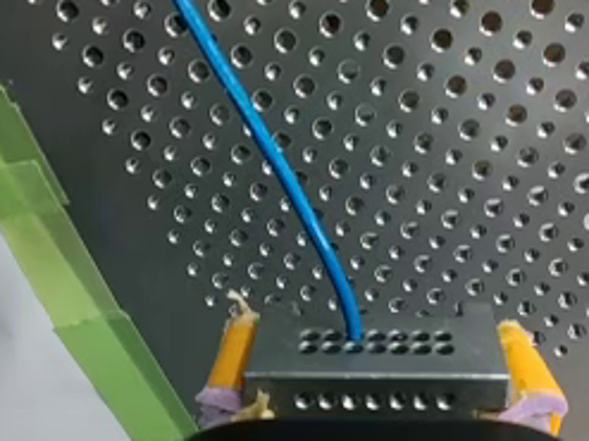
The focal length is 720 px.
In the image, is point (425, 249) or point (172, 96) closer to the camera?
point (172, 96)

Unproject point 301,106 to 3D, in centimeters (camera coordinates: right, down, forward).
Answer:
(0.3, -4.8, 30.5)

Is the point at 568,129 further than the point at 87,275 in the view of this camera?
No

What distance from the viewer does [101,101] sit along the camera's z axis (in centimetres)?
31.4

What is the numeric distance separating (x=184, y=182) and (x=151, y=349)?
0.11m

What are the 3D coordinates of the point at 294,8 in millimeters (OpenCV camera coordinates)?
(0, -83, 286)

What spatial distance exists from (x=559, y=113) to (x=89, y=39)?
0.633ft

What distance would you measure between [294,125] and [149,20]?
70 millimetres

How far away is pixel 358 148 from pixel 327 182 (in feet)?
0.07

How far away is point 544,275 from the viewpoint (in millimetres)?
329

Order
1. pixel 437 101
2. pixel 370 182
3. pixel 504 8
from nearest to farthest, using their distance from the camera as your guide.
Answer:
pixel 504 8
pixel 437 101
pixel 370 182

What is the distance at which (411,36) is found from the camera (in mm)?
283

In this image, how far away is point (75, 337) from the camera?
0.39 meters

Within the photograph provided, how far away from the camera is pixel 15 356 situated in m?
0.40

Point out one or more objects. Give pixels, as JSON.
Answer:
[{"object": "grey connector", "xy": [377, 389]}, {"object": "blue cable", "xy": [258, 137]}]

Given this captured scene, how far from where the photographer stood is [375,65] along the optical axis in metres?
0.29

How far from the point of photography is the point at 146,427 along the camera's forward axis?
16.71 inches

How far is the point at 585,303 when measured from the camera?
1.089ft
